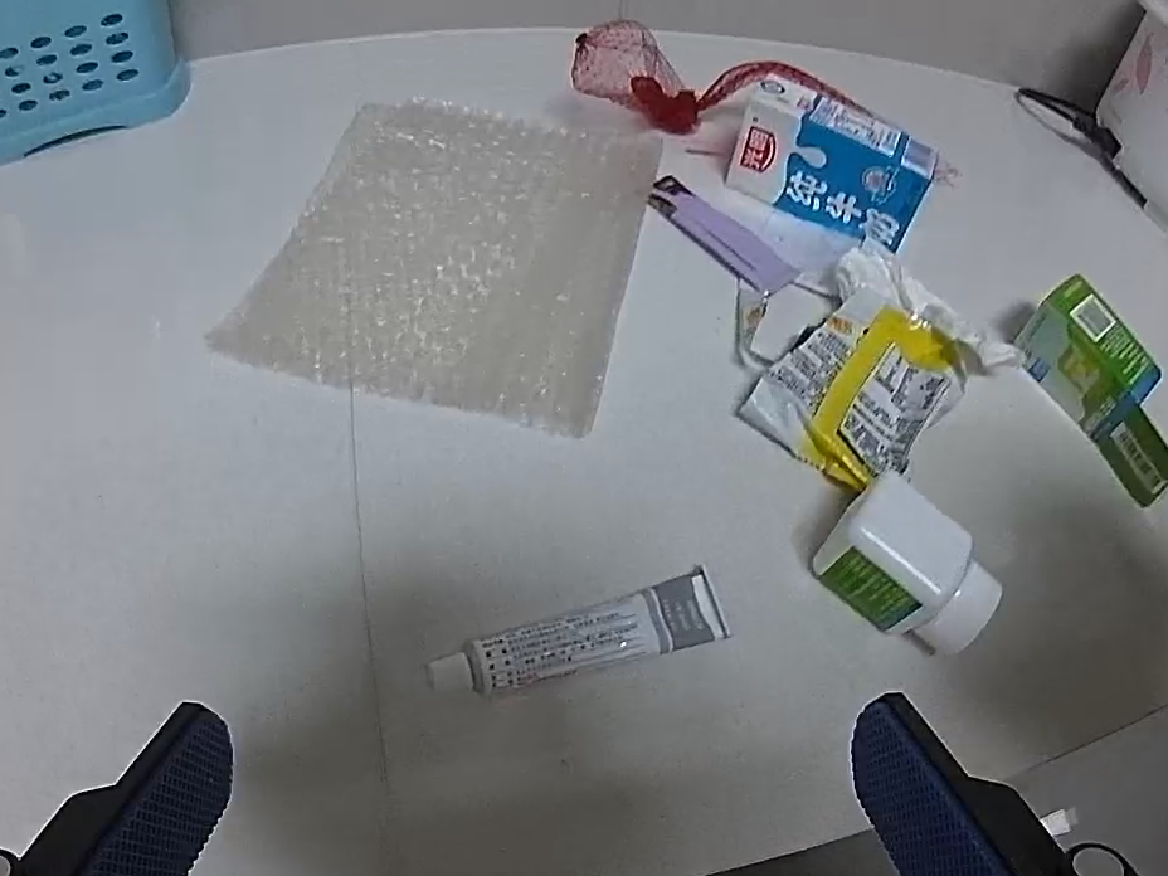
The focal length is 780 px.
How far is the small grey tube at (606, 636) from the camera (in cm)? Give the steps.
Physical span ~ 10.7 cm
Endpoints: (443, 690), (717, 601)
Span in the image = sqrt((717 - 443)**2 + (690 - 601)**2) = 288 px
Distance from the camera = focal length * physical span / span in the image = 780 * 10.7 / 288 = 29.0 cm
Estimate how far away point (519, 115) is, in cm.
43.7
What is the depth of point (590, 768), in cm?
25.3
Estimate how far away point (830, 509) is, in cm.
31.2
